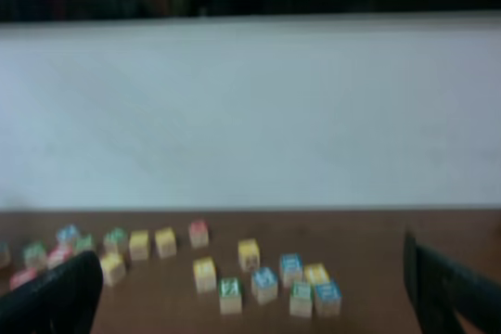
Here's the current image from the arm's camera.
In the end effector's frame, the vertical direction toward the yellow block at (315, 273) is down.
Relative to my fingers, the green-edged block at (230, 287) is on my left.
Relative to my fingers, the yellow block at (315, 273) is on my right.
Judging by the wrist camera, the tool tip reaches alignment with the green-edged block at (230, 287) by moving down.
